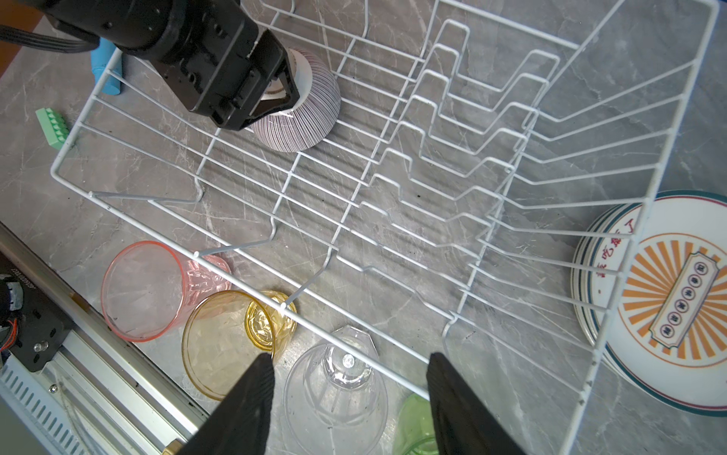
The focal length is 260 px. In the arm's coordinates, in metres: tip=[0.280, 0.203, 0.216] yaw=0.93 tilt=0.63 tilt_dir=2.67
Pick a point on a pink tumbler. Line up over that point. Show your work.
Pink tumbler: pixel (155, 286)
Going straight down, the gripper lands at: (374, 295)
Error right in the picture ≈ -0.268 m
Error up in the picture ≈ 0.010 m
Picture right, in the arm's axes = (cos(yaw), sin(yaw)) = (cos(0.93), sin(0.93)) = (0.598, 0.802)
Picture up, in the arm's axes = (-sin(yaw), cos(yaw)) = (-0.802, 0.598)
Move = error right * picture right + error up * picture up = -0.268 * (0.598, 0.802) + 0.010 * (-0.802, 0.598) = (-0.168, -0.209) m
Goal = tip + move = (0.280, 0.203) + (-0.168, -0.209) = (0.112, -0.006) m
Length of the move = sqrt((-0.168)^2 + (-0.209)^2) = 0.268 m
Lined up before the move (within 0.02 m)? 0.268 >= 0.02, so no
